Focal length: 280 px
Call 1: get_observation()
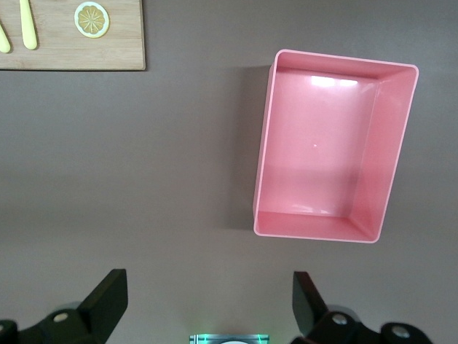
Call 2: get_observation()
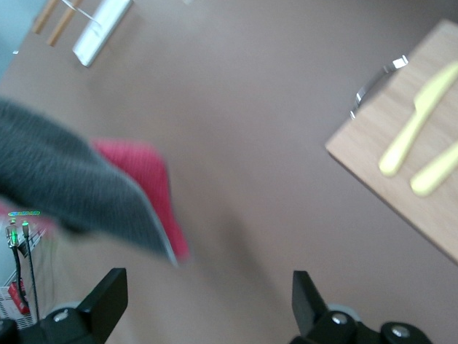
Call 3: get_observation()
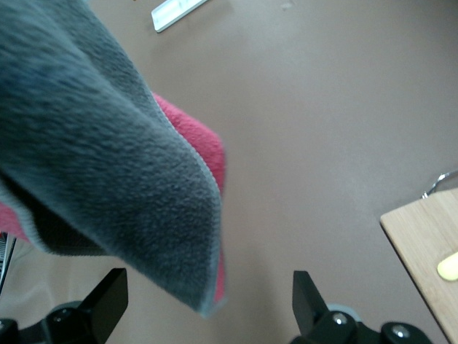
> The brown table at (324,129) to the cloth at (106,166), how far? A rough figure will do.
423 mm.
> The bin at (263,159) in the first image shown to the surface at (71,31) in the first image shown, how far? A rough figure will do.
416 mm.
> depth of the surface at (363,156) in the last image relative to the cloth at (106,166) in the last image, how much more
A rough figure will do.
309 mm.
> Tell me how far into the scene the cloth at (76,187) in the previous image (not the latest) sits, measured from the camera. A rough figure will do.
247 mm.
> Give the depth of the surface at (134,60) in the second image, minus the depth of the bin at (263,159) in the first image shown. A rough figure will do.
237 mm.
